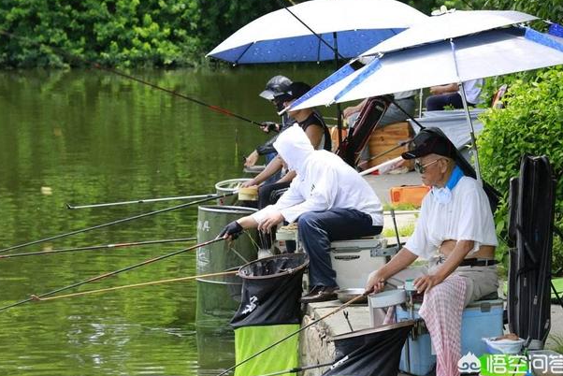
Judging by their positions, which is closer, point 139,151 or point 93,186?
point 93,186

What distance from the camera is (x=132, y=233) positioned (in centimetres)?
2697

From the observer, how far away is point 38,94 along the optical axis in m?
63.7

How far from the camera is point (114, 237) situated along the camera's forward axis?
87.6 feet

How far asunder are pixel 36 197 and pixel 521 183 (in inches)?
782

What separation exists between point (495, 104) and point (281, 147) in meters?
4.57

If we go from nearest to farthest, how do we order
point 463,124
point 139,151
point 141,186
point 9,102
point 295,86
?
point 295,86 < point 463,124 < point 141,186 < point 139,151 < point 9,102

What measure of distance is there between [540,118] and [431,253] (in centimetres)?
438

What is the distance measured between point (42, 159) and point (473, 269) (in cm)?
2709

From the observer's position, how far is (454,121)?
23.4 meters

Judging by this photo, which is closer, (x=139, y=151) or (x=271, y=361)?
(x=271, y=361)

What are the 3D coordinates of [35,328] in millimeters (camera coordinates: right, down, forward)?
(-1710, 977, 19797)

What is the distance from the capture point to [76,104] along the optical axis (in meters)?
58.3

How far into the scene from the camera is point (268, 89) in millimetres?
20499

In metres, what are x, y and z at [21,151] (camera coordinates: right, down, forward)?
(-3.79, -0.54, 41.62)

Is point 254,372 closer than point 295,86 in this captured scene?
Yes

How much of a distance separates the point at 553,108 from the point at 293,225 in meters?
1.79

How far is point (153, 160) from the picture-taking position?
3869cm

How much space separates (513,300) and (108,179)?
884 inches

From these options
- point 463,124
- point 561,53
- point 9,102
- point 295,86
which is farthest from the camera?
point 9,102

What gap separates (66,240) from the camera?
2642 cm

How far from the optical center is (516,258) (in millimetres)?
12774

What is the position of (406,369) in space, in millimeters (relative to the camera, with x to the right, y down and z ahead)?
(568, 827, 12978)
